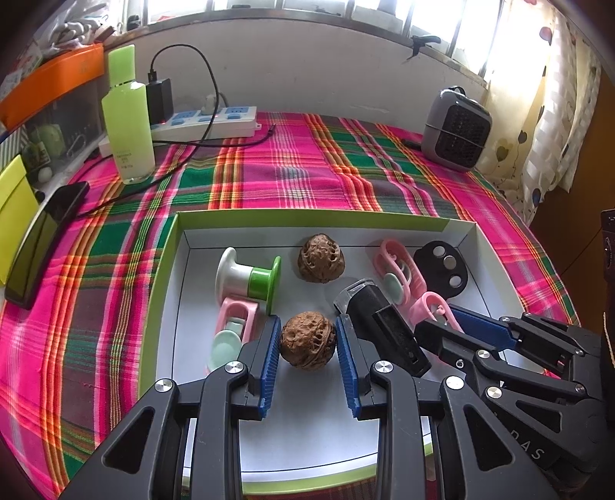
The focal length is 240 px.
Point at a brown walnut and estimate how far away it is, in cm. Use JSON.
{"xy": [308, 340], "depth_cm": 10.4}
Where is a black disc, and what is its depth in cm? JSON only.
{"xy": [442, 267], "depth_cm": 15.6}
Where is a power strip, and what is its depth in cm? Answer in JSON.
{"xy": [204, 121], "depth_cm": 25.9}
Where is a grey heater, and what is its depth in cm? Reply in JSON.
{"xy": [456, 129], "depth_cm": 27.5}
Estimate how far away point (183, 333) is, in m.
0.120
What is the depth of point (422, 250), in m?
0.169
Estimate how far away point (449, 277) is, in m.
0.153
